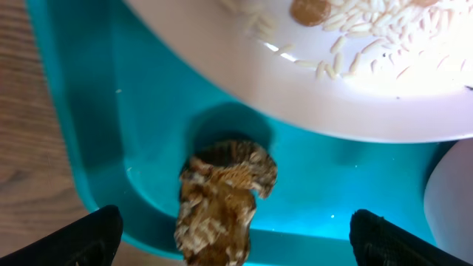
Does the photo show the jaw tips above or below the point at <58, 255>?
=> above
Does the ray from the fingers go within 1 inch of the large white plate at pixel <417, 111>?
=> nope
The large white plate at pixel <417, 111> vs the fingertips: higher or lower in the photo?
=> higher
